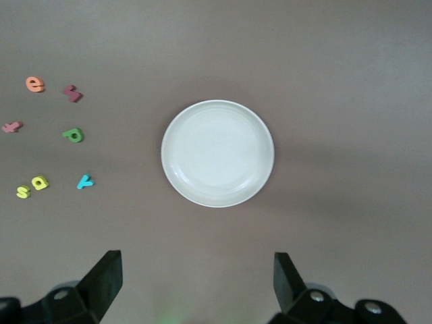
Prompt: Describe the move, relative to the hand, that would put the fingertips at the beige plate seen at (x=218, y=153). Answer in cm. A rough figure will do.
Response: right by 2, up by 4 and forward by 33

